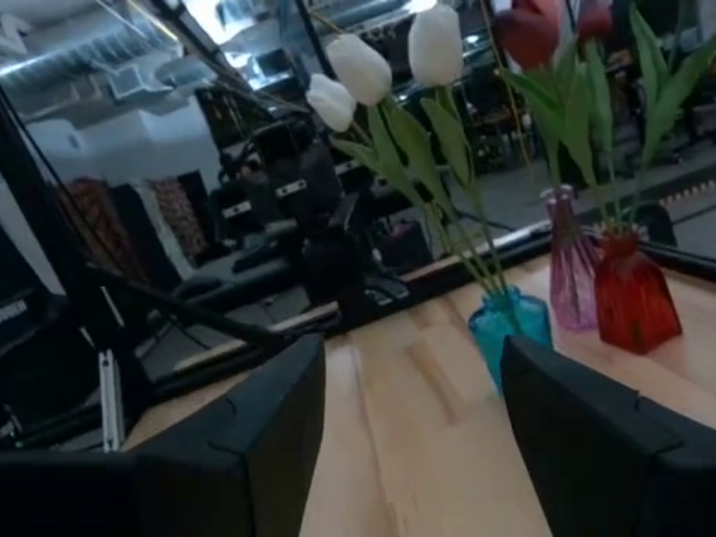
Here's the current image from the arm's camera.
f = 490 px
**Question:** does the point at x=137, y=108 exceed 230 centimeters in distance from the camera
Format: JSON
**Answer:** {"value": true}

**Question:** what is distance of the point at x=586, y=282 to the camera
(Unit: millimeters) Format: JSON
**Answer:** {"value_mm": 490}

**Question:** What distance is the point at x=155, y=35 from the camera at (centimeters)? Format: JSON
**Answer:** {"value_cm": 487.9}

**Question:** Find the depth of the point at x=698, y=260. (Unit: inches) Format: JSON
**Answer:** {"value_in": 20.7}

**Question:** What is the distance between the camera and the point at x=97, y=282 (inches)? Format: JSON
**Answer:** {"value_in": 27.9}

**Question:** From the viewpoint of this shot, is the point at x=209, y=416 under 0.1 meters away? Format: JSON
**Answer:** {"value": true}

